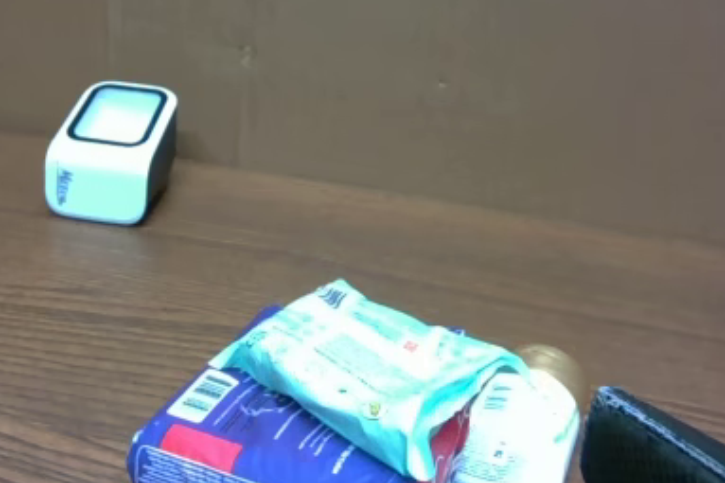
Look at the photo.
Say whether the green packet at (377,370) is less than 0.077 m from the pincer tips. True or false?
False

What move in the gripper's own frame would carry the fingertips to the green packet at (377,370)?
0.039 m right / 0.101 m down / 0.129 m forward

